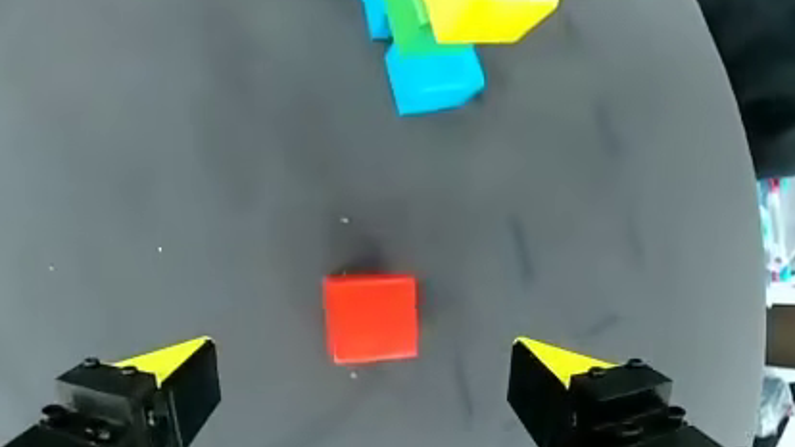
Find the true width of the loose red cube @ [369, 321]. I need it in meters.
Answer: 0.033 m
